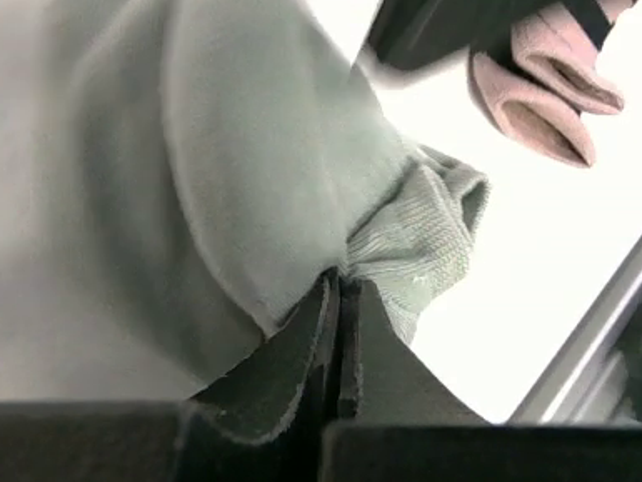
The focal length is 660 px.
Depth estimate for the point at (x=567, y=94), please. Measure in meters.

0.193 meters

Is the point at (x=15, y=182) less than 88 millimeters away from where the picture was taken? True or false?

false

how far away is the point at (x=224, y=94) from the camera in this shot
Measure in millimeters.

124 millimeters

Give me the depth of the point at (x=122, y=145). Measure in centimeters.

12.2 centimeters

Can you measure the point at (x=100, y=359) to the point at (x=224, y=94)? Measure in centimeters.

5.5 centimeters

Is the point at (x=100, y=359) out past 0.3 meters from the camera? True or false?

false

